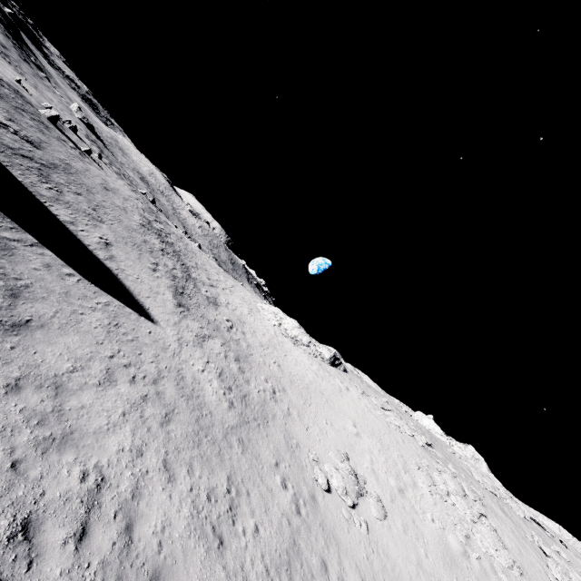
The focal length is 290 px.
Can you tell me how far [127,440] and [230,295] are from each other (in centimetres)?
2878

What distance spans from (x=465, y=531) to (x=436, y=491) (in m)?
3.25

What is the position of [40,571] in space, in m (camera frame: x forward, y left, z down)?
(5.21, 4.49, 5.04)

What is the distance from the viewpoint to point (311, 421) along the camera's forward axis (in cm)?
2130

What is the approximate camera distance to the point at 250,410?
55.6 ft

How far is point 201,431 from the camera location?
1231 centimetres

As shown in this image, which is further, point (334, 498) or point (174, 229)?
point (174, 229)

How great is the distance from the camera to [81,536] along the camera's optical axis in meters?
6.14

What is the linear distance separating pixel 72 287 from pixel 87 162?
78.2ft

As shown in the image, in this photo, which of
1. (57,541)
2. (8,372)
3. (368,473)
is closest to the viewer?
(57,541)

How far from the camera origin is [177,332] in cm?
1778

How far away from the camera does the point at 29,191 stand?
52.1 feet

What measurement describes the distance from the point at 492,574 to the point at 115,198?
40.9m

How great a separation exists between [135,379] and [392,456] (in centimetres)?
2158

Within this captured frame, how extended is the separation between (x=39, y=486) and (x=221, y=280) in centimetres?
3731

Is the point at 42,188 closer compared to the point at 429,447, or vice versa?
the point at 42,188

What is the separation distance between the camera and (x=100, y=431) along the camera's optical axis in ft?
28.1

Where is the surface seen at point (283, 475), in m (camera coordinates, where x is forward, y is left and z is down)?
(14.13, 0.33, 8.99)

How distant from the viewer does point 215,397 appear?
607 inches

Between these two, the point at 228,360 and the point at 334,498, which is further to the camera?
the point at 228,360

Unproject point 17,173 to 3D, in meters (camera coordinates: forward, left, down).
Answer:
(16.08, 15.10, -6.46)

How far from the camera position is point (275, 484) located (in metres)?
13.1

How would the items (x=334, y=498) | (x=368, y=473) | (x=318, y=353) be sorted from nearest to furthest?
1. (x=334, y=498)
2. (x=368, y=473)
3. (x=318, y=353)
